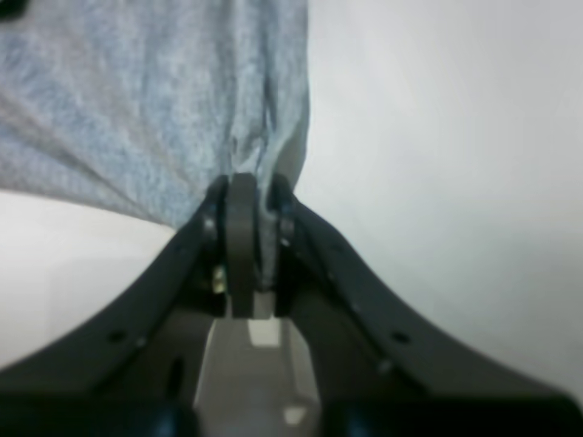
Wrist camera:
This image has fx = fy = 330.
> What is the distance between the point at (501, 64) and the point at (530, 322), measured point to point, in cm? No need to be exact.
About 8 centimetres
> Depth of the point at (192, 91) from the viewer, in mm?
About 112 millimetres
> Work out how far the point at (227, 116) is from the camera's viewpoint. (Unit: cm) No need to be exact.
About 11 centimetres
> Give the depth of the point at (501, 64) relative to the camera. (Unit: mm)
About 106 millimetres
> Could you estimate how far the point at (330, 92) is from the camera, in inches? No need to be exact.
About 4 inches
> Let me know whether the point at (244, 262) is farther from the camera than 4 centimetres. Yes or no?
Yes
